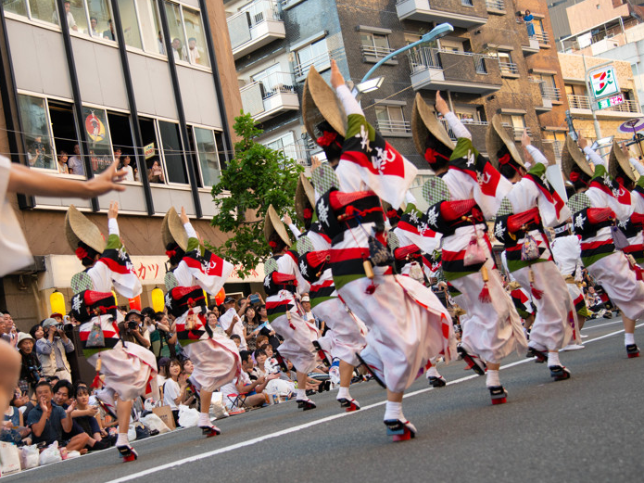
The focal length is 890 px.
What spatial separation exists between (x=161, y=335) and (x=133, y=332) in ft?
15.8

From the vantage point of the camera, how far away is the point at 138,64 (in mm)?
23474

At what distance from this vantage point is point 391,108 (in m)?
39.0

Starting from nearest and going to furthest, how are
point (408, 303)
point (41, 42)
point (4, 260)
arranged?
point (4, 260) < point (408, 303) < point (41, 42)

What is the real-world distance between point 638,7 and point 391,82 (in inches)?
1858

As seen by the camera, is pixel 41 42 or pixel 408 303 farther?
pixel 41 42

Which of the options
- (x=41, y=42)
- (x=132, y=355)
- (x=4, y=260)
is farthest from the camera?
(x=41, y=42)

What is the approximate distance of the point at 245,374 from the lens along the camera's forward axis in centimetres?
1455

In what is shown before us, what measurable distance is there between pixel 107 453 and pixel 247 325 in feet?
23.1

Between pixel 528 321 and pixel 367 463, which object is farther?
pixel 528 321

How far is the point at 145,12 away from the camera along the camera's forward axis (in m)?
24.3

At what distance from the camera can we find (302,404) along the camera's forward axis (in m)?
10.8

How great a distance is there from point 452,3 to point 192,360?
3554 centimetres

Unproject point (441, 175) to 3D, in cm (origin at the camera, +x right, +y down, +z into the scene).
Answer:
(110, -61, 833)

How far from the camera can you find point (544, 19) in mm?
53066

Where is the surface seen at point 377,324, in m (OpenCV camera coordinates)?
(0.37, 0.56, 6.00)

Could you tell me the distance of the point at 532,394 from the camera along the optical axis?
7.22m

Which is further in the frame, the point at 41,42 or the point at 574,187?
the point at 41,42

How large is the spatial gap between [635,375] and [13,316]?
1432 cm

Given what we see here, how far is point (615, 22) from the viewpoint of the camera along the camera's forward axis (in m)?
73.9

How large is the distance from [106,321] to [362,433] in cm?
375

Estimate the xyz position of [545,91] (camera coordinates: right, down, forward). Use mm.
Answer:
(12526, -8444, 51264)

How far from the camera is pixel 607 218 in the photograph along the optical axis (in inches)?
404
